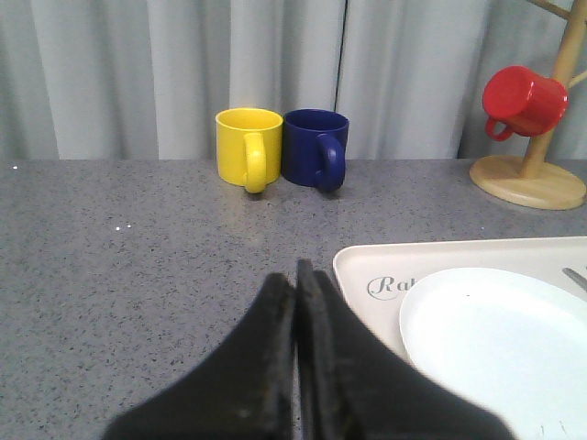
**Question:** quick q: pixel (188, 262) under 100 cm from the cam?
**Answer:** Yes.

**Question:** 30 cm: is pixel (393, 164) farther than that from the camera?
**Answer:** Yes.

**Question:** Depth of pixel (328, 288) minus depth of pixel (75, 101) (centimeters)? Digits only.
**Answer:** -49.5

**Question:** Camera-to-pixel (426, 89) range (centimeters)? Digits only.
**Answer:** 65.1

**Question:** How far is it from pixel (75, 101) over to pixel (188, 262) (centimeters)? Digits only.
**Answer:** 31.1

